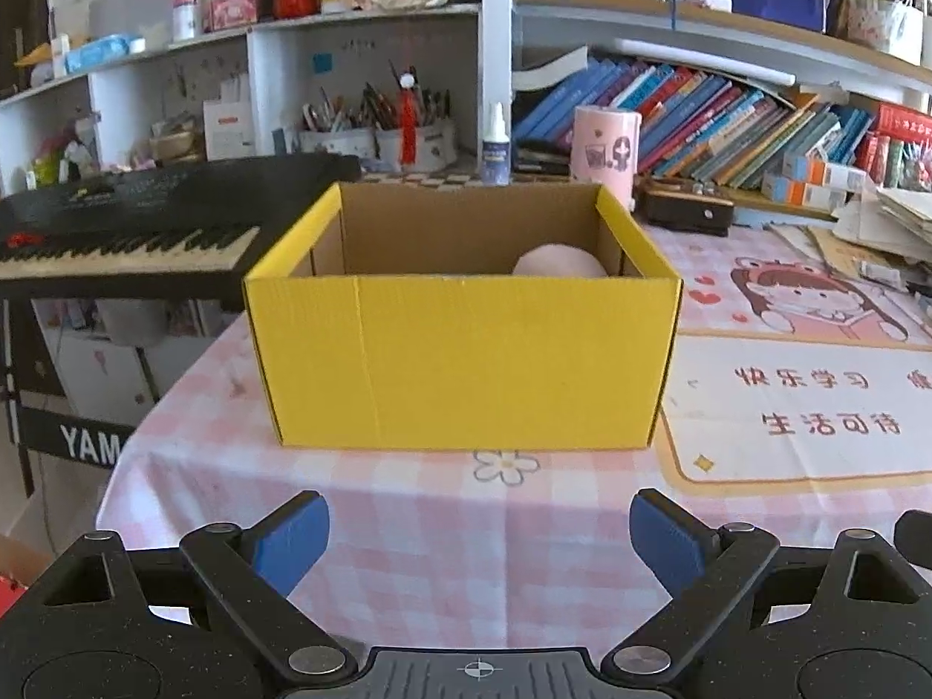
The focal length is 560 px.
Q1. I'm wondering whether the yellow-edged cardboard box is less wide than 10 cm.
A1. no

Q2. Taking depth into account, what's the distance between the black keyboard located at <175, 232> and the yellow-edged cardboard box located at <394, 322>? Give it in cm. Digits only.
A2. 55.3

